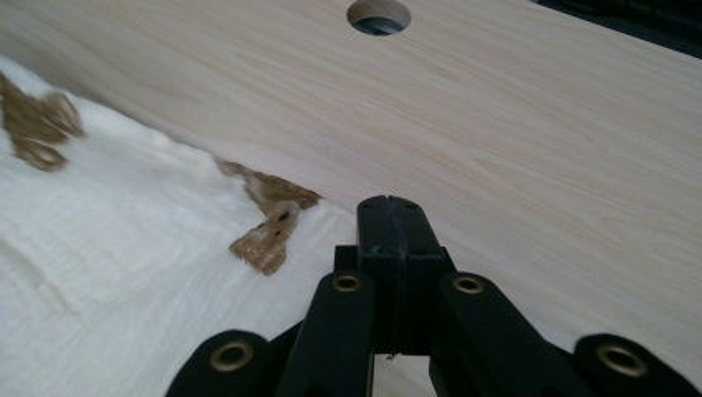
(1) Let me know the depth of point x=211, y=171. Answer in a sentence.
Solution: Its depth is about 20.7 cm.
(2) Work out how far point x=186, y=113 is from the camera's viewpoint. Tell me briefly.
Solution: 22.9 cm or so.
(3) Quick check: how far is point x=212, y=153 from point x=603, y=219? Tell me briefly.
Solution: Roughly 22.1 cm.
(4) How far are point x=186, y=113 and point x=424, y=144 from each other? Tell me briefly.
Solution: Roughly 15.1 cm.
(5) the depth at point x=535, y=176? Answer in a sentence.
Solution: I'd say 20.4 cm.
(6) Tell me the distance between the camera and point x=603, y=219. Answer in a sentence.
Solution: It's 19.1 cm away.
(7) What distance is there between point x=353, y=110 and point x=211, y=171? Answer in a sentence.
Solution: It's about 9.5 cm.
